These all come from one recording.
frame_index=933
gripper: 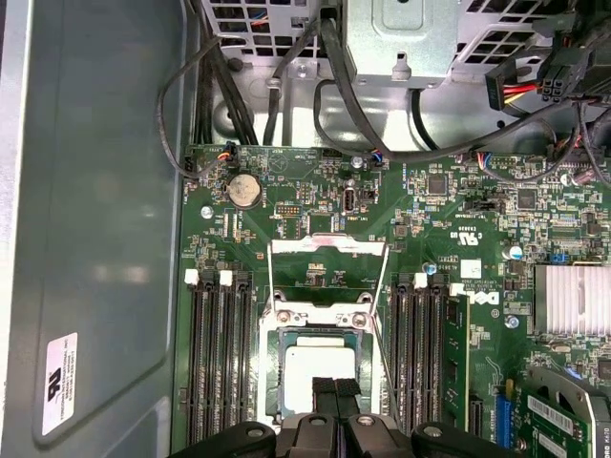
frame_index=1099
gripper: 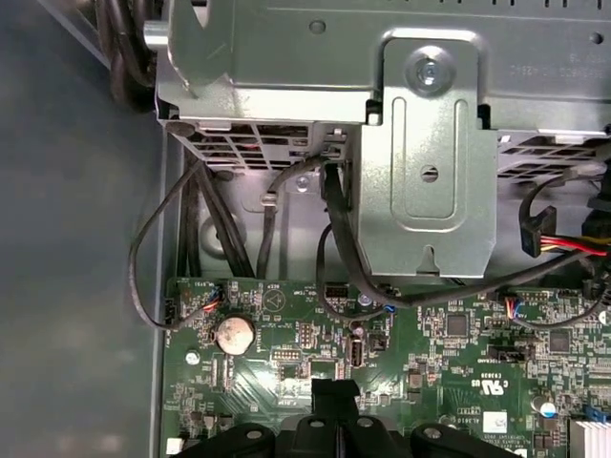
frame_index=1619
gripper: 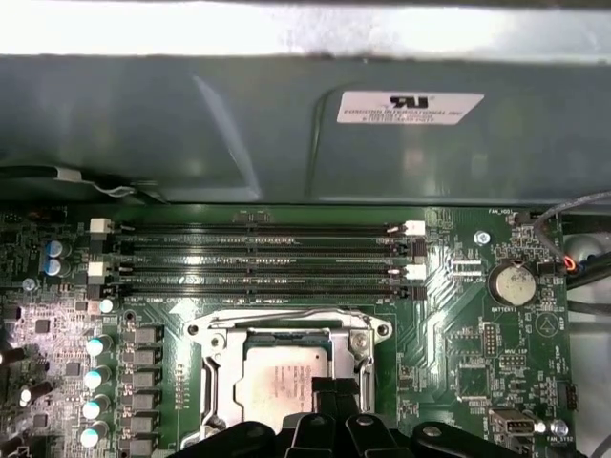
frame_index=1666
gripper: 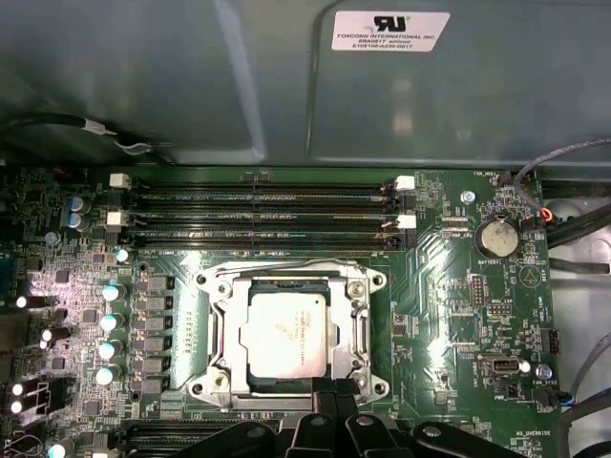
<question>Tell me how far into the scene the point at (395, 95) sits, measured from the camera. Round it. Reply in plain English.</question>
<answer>About 14 cm from the camera.</answer>
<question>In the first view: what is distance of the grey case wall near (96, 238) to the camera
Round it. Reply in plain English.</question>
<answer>Depth: 15 cm.</answer>
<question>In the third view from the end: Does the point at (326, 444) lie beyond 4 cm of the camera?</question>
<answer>yep</answer>
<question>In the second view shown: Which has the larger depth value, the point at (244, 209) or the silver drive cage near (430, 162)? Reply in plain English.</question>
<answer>The point at (244, 209) sits farther back.</answer>
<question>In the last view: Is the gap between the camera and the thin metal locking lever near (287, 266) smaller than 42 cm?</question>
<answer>yep</answer>
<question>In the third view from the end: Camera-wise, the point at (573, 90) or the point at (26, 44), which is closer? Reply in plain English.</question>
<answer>The closer one is the point at (26, 44).</answer>
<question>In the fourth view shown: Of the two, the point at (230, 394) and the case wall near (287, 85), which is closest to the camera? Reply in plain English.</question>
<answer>That's the case wall near (287, 85).</answer>
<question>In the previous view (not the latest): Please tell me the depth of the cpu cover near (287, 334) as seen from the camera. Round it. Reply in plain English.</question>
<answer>The cpu cover near (287, 334) sits about 18 cm away.</answer>
